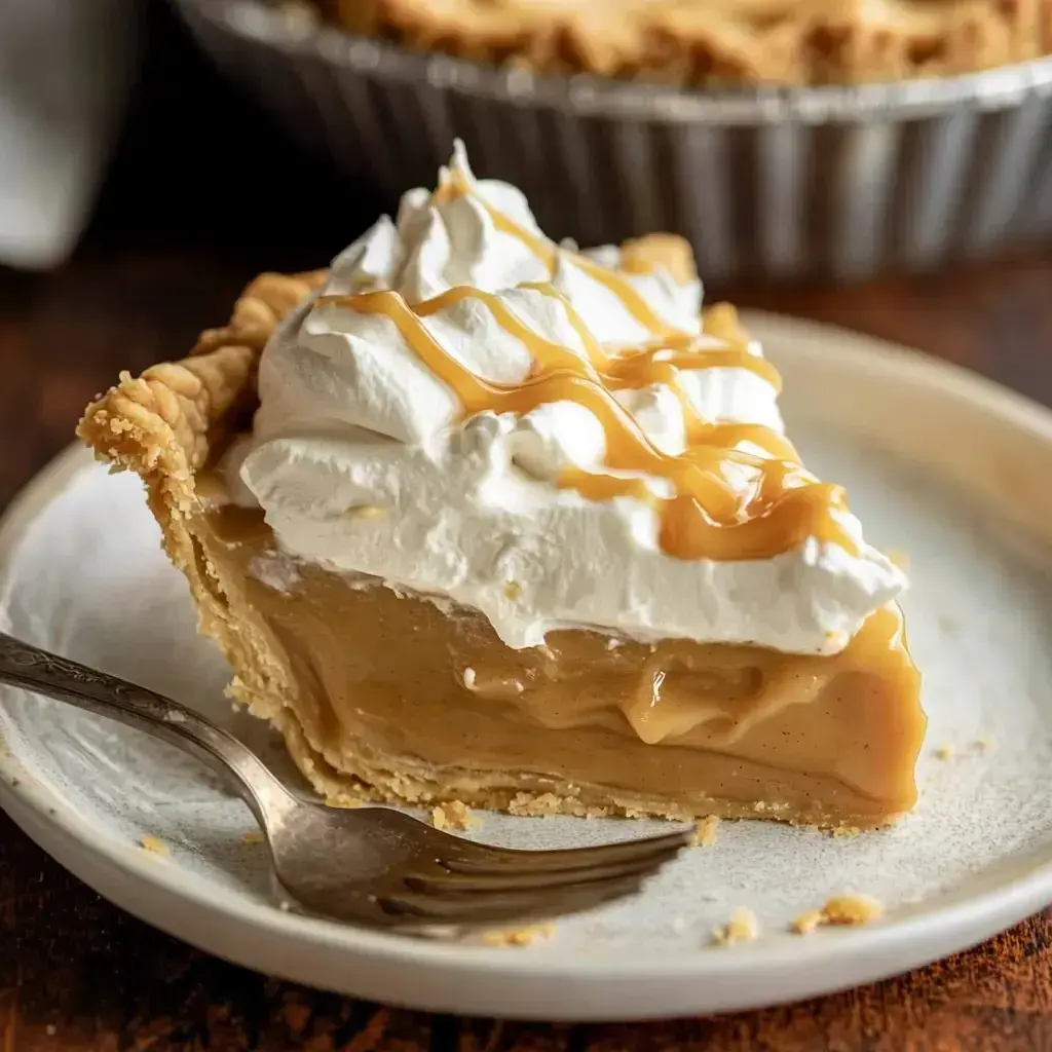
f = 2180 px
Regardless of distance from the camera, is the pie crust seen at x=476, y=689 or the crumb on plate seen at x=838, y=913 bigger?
the pie crust
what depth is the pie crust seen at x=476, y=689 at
approx. 34.4 centimetres
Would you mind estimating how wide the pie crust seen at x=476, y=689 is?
approx. 9.5 centimetres
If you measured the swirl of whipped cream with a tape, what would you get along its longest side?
approx. 9.9 centimetres
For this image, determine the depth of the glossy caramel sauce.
approx. 35.2 centimetres
